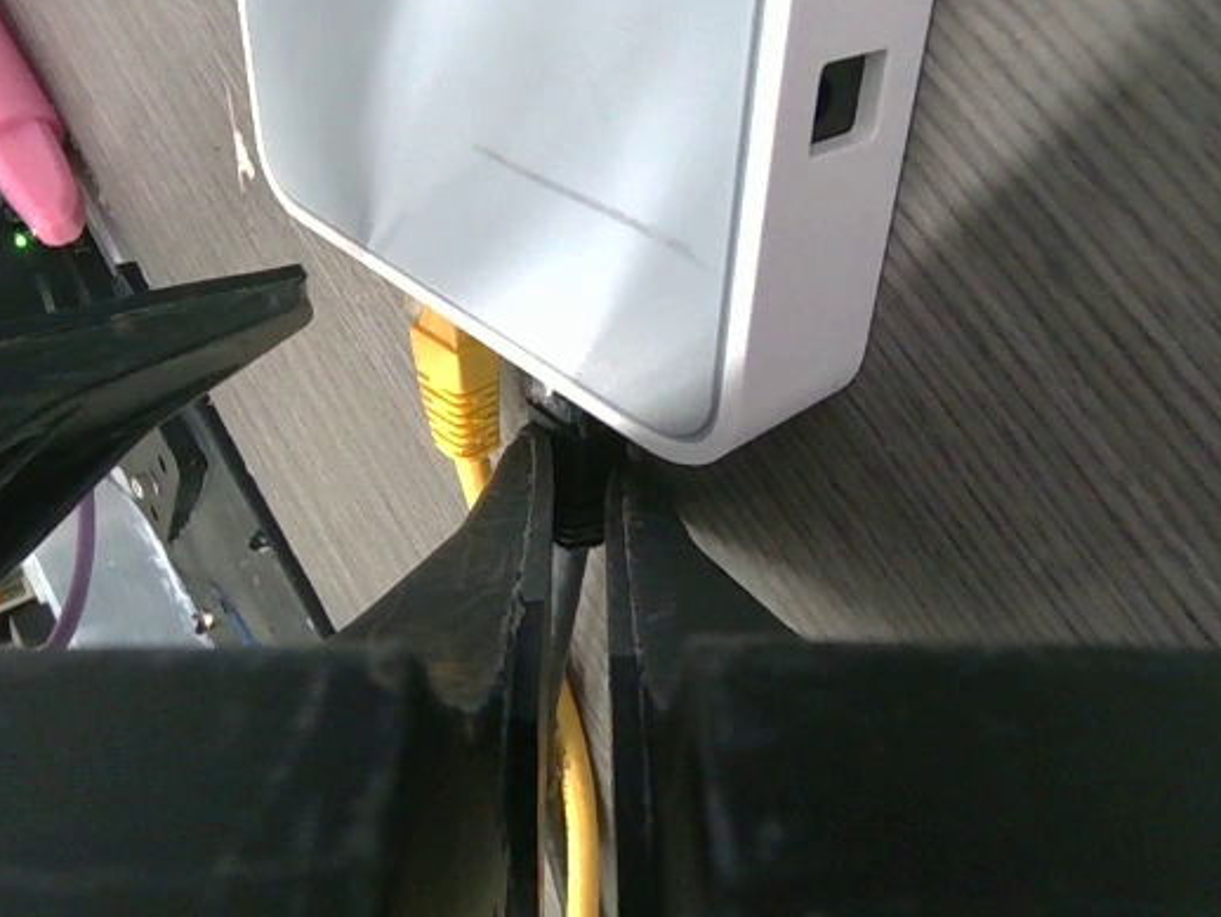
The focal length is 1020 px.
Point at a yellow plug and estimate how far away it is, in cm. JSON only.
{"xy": [458, 383], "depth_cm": 15.4}
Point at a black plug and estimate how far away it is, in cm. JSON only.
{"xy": [573, 444], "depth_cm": 13.8}
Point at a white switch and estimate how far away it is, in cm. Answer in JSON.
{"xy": [545, 48], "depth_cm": 10.3}
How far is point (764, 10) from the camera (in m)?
0.082
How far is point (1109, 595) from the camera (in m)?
0.101
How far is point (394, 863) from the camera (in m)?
0.036
